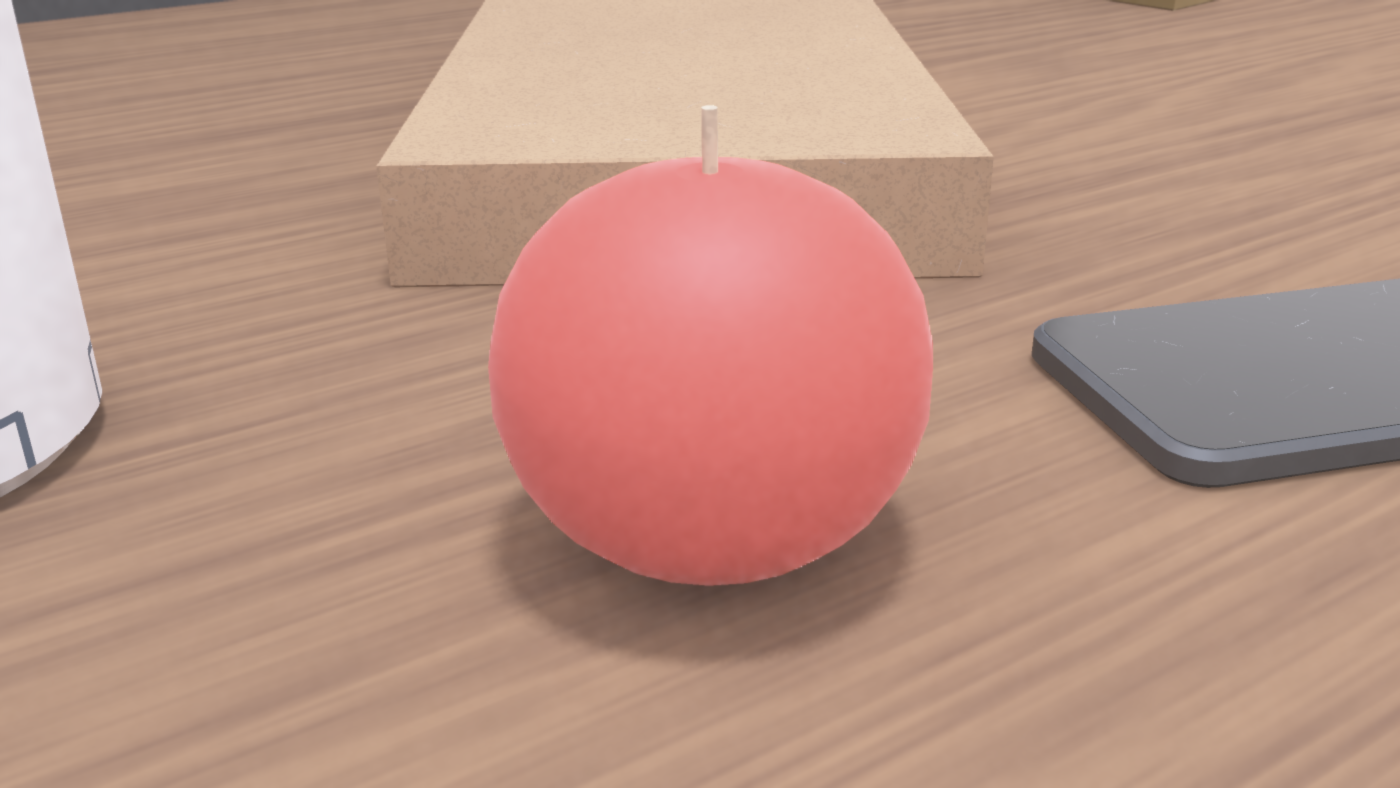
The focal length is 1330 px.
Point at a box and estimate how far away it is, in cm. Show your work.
Pixel: (639, 102)
Edges: (390, 144), (976, 134)
Apparent span = sqrt((976 - 390)**2 + (144 - 134)**2) = 586 px
Real span ~ 15.4 cm
Depth = focal length * real span / apparent span = 1330 * 15.4 / 586 = 35.0 cm
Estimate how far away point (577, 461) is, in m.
0.196
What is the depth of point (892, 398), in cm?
19.9
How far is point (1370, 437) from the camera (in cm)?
25.6
